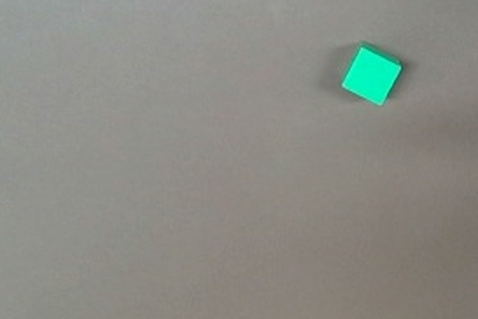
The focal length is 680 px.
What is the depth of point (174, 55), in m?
0.555
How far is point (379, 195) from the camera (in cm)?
58.6
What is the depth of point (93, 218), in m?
0.600
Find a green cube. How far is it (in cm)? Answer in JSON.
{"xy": [372, 74], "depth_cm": 53.0}
